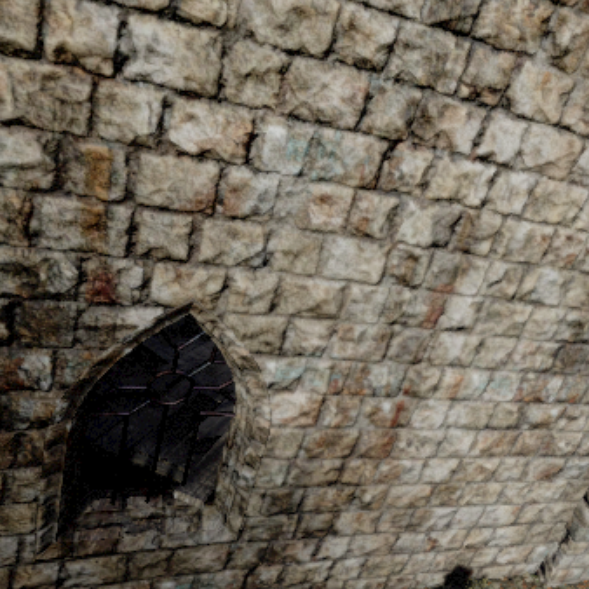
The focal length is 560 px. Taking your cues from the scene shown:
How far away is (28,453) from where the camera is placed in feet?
18.8

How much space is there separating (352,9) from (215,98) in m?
1.21

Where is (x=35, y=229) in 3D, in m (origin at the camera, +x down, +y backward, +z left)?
(-0.51, -4.54, 1.90)

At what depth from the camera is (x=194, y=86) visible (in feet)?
13.5

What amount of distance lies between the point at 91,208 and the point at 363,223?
7.29 feet

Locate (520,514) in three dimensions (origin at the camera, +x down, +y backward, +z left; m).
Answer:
(3.29, -8.13, -3.41)

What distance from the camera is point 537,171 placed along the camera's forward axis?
5044mm

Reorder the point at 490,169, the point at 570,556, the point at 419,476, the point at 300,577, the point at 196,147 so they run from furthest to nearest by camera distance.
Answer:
the point at 570,556, the point at 300,577, the point at 419,476, the point at 490,169, the point at 196,147

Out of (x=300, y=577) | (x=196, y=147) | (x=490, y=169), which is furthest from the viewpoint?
(x=300, y=577)

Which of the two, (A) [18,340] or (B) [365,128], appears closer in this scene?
(B) [365,128]

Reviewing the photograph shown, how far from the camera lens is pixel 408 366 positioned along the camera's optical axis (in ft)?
20.1

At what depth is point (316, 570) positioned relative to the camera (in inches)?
308

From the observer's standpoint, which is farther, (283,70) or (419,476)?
(419,476)

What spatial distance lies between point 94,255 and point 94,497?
3.60 meters

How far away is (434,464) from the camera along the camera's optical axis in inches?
280

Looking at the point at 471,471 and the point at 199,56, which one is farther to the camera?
the point at 471,471

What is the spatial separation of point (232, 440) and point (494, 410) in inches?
125

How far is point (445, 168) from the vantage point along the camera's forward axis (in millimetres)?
4865

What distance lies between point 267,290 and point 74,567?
156 inches

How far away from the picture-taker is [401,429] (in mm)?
6641

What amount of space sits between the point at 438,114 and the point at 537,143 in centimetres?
110

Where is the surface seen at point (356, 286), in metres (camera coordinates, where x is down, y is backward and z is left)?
(-0.09, -5.43, -0.63)

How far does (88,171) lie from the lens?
4359mm
